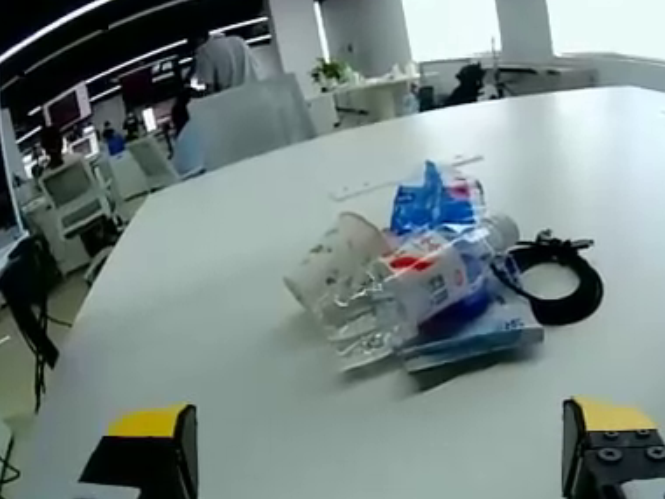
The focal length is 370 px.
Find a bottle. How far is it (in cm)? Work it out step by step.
Pixel: (440, 270)
Edges: (402, 240), (436, 313)
Apparent size = sqrt((436 - 402)**2 + (313 - 240)**2) = 81 px
Physical size ~ 6.1 cm
Depth = focal length * physical size / apparent size = 370 * 6.1 / 81 = 27.9 cm
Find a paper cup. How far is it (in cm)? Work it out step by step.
Pixel: (354, 240)
Edges: (292, 291), (373, 225)
Apparent size = sqrt((373 - 292)**2 + (291 - 225)**2) = 104 px
Physical size ~ 8.8 cm
Depth = focal length * physical size / apparent size = 370 * 8.8 / 104 = 31.3 cm
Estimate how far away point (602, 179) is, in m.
0.488
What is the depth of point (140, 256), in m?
0.563
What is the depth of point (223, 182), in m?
0.873
